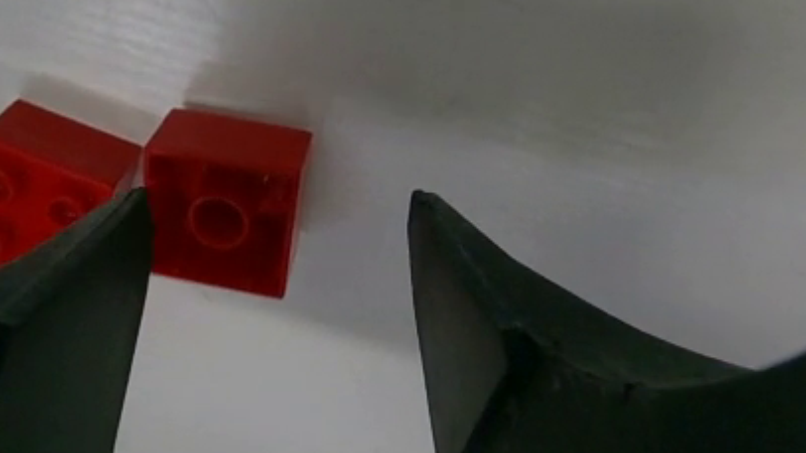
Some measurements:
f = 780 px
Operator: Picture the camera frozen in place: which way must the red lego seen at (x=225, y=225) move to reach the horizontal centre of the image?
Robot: Right
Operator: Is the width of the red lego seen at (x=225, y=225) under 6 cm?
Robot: Yep
